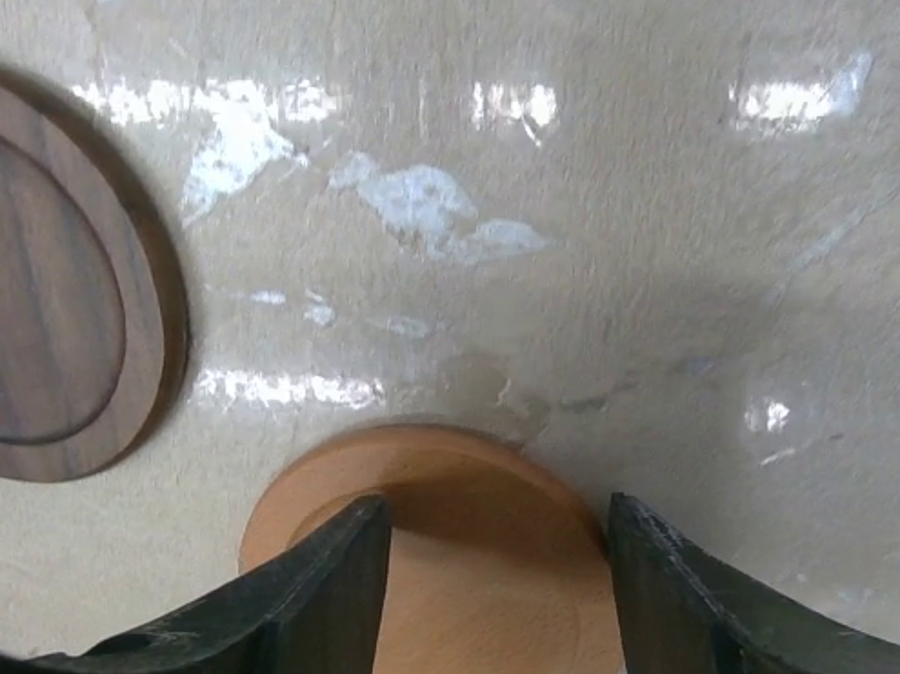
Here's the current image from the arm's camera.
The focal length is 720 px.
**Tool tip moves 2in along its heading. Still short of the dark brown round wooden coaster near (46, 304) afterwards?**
no

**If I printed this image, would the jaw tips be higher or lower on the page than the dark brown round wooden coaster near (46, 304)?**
lower

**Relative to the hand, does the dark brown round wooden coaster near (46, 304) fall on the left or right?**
left

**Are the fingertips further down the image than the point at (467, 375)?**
yes

